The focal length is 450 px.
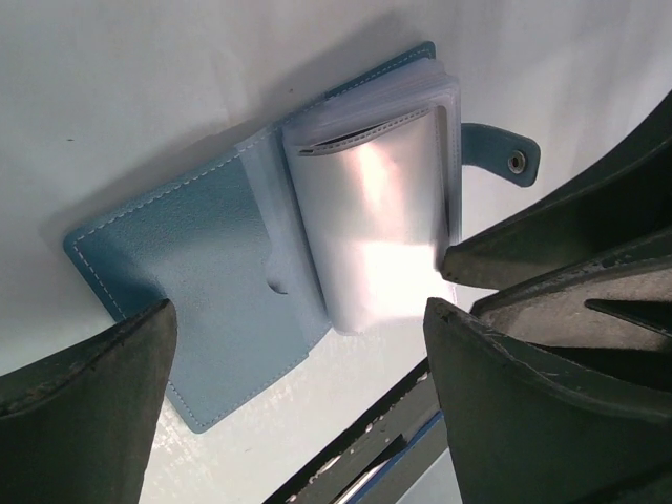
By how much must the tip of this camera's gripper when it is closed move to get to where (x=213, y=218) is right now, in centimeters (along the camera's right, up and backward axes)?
(-2.9, 3.0, -0.2)

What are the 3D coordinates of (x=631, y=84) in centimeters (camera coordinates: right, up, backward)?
(22.7, 12.9, -36.2)

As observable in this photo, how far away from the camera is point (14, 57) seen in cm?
9.7

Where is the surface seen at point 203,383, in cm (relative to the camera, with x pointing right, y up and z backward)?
(-5.3, -5.2, -17.5)

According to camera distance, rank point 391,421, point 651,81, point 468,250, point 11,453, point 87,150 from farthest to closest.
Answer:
point 651,81 > point 391,421 > point 468,250 > point 87,150 > point 11,453

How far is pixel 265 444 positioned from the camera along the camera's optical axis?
8.73 inches

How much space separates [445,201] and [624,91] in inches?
10.74

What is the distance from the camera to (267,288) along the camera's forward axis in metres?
0.180

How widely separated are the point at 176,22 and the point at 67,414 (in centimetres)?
10.0

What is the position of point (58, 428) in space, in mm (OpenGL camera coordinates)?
(-48, -31, -74)

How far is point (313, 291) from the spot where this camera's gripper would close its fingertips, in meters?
0.050

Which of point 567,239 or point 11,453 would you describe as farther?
point 567,239

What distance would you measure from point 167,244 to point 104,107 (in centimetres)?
4.5

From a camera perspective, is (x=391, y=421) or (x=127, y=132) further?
(x=391, y=421)

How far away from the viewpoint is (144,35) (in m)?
0.114

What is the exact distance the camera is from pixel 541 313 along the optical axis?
0.148 meters

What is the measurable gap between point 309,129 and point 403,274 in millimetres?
70

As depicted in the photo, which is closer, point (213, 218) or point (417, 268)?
point (213, 218)

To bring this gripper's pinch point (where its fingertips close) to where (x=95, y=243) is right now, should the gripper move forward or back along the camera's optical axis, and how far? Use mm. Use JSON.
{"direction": "back", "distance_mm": 24}

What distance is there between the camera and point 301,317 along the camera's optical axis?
0.659ft

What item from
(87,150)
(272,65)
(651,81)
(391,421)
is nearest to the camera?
(87,150)

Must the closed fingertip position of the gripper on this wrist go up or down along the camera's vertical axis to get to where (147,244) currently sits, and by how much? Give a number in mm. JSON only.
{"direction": "up", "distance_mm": 21}

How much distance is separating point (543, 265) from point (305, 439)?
15.1cm

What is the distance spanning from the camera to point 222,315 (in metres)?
0.169

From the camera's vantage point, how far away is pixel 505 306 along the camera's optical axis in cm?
14.7

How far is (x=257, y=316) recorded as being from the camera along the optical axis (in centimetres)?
18.2
